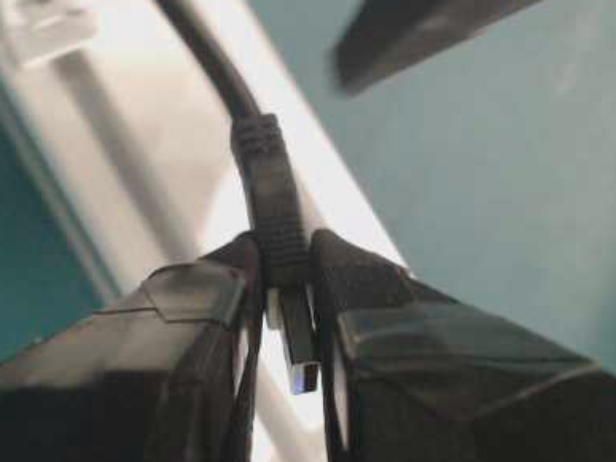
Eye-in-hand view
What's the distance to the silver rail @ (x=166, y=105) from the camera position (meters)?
The camera is 0.220 m from the silver rail @ (x=166, y=105).
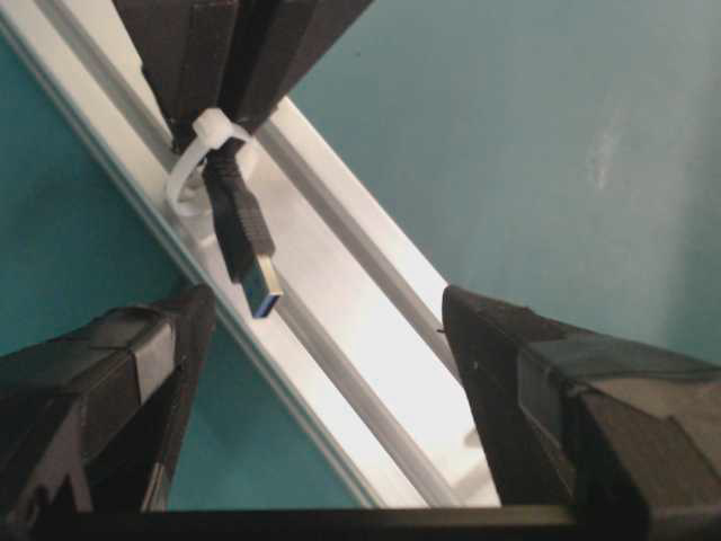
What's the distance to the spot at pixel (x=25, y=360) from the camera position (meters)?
The camera is 0.098 m from the spot at pixel (x=25, y=360).
